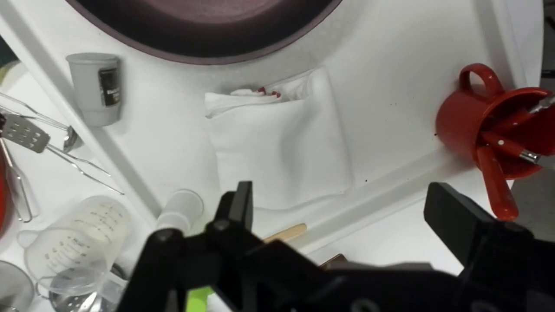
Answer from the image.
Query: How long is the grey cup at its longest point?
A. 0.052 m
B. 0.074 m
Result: B. 0.074 m
